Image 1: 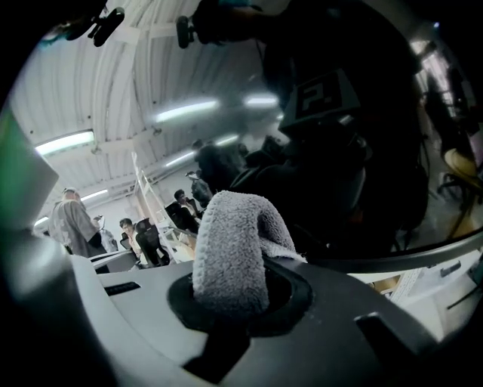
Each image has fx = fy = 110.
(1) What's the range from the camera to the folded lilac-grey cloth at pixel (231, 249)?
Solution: 5.8 cm
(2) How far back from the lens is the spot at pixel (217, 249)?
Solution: 5.6 cm
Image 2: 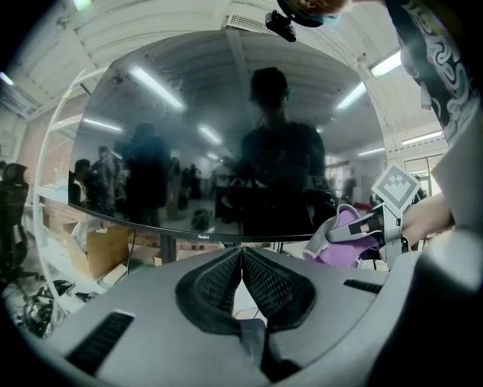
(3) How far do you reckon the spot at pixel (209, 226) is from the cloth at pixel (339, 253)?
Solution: 26.5 cm
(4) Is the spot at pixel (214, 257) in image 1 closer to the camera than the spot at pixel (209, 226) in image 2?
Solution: Yep
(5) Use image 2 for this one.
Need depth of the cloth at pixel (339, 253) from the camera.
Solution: 16.1 cm
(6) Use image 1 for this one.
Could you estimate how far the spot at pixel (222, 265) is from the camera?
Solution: 5.4 cm
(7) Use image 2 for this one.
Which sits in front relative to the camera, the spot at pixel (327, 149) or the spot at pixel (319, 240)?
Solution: The spot at pixel (319, 240)
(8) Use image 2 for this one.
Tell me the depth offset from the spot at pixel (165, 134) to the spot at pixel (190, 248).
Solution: 86.0 cm
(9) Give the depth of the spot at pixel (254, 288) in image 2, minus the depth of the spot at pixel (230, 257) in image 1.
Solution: 3.2 cm
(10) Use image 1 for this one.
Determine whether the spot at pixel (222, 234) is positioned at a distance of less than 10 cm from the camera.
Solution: Yep
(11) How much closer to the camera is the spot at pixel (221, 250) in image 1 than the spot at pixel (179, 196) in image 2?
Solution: 17.1 cm
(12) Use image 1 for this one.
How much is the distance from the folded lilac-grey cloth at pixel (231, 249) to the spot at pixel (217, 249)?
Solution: 0.7 cm
